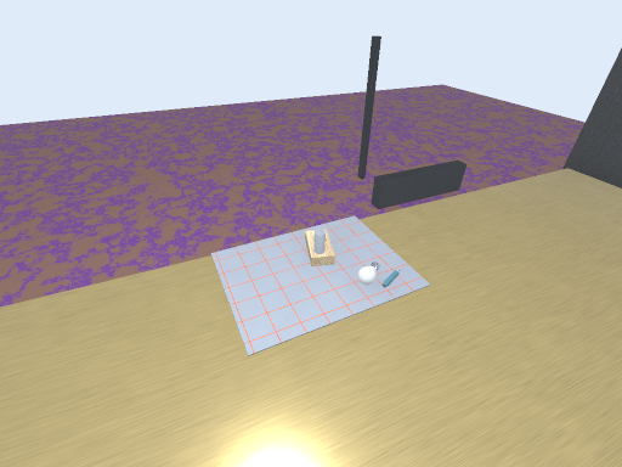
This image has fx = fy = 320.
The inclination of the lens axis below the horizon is 35°.
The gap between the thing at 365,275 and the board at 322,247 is 48 mm.
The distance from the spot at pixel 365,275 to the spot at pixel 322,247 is 83 mm.
